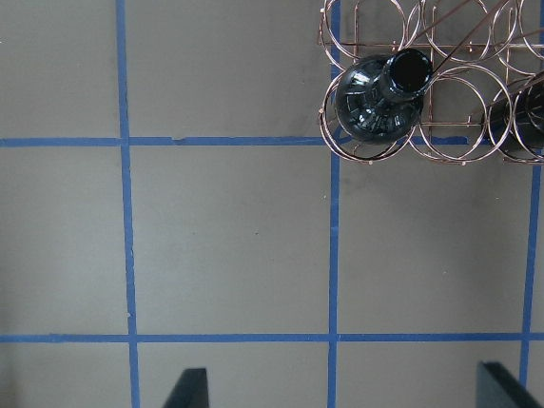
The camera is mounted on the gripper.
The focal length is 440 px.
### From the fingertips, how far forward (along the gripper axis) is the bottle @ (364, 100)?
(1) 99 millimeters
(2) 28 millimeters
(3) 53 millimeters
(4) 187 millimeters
(4) 187 millimeters

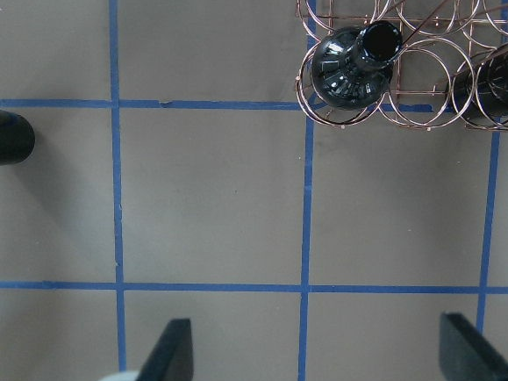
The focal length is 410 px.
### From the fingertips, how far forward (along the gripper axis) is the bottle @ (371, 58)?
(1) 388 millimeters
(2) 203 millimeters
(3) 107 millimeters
(3) 107 millimeters

